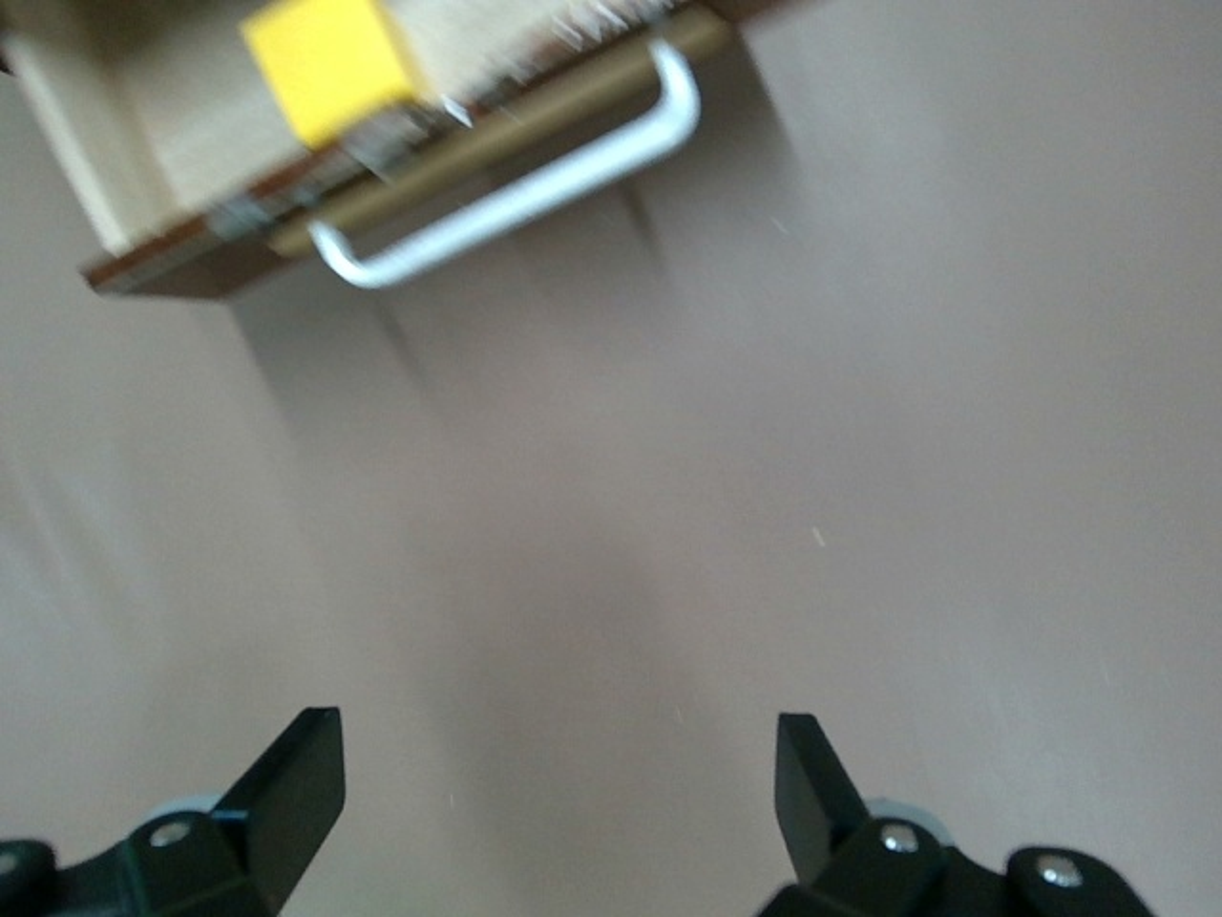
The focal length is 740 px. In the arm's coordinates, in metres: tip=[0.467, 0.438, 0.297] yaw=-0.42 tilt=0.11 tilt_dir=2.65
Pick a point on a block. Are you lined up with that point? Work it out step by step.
Block: pixel (329, 63)
Going straight down, the gripper lands at: (647, 504)
Gap right in the picture ≈ -0.109 m
Gap up in the picture ≈ 0.199 m
Picture right, in the arm's axes = (cos(yaw), sin(yaw)) = (cos(-0.42), sin(-0.42)) = (0.913, -0.408)
Picture up, in the arm's axes = (-sin(yaw), cos(yaw)) = (0.408, 0.913)
Move = gap right · picture right + gap up · picture up = -0.109 · (0.913, -0.408) + 0.199 · (0.408, 0.913) = (-0.018, 0.226) m
Goal = tip + move = (0.467, 0.438) + (-0.018, 0.226) = (0.449, 0.664) m
Distance to move = √((-0.018)² + 0.226²) = 0.227 m
Lined up (within 0.02 m)? 0.227 ≥ 0.02, so no
